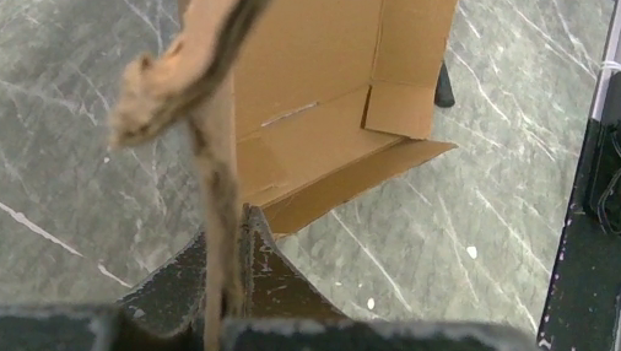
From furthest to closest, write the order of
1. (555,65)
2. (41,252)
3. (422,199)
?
(555,65)
(422,199)
(41,252)

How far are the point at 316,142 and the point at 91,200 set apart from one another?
0.563ft

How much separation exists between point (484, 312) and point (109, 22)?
0.392 meters

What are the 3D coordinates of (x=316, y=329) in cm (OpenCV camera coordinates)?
(0.0, 1.0, 3.4)

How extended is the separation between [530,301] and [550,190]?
4.51 inches

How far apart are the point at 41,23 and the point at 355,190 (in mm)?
293

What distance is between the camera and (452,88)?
0.522m

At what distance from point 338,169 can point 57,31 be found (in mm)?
259

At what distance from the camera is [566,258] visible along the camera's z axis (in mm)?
487

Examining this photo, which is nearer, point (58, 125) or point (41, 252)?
point (41, 252)

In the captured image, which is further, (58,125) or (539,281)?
(539,281)

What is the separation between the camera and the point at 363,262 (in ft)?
1.389

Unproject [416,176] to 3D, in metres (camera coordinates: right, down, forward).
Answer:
(0.091, 0.000, 0.474)

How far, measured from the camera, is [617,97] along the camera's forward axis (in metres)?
0.592

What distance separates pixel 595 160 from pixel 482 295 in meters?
0.206

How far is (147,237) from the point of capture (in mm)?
376

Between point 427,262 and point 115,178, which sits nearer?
point 115,178

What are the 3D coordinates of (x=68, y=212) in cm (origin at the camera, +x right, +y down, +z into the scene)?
(-17.3, 2.7, 36.4)

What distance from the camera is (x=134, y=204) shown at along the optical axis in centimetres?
38.2

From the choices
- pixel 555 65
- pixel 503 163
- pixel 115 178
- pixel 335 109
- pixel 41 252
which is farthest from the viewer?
pixel 555 65

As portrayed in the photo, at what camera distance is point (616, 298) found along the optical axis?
0.484 metres

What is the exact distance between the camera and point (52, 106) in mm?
391

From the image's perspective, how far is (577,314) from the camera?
0.466m
